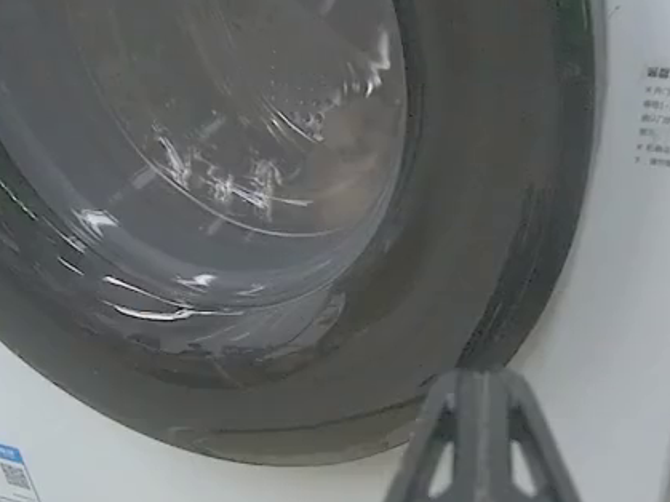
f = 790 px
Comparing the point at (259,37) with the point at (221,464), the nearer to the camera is the point at (259,37).
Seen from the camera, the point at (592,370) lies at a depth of 0.42 m.
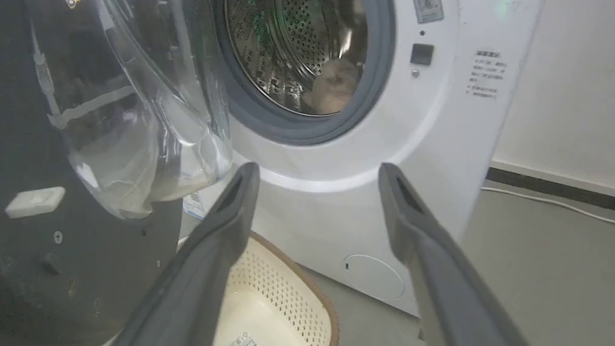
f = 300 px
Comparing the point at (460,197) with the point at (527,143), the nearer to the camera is the point at (460,197).
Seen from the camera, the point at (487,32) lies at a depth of 0.27 m.
